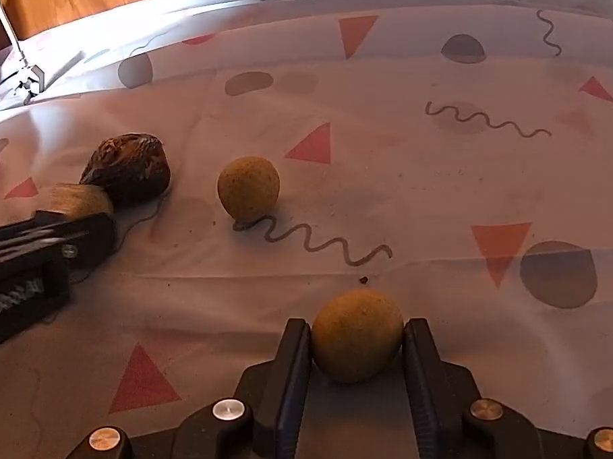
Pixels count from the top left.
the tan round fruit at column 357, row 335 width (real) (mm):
26
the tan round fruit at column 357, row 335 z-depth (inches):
4
